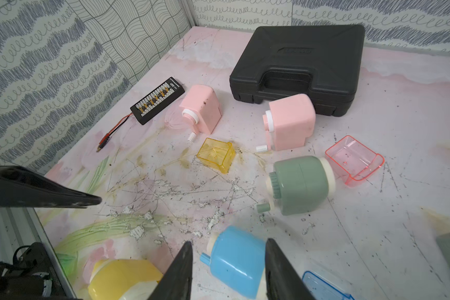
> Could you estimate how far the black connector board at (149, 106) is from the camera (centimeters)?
46.1 centimeters.
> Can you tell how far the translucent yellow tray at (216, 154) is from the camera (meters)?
0.326 meters.
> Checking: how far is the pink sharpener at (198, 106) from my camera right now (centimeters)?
32.7 centimeters.
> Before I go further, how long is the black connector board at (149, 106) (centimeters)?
14.1 centimeters.
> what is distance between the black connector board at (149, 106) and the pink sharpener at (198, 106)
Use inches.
8.1 inches.
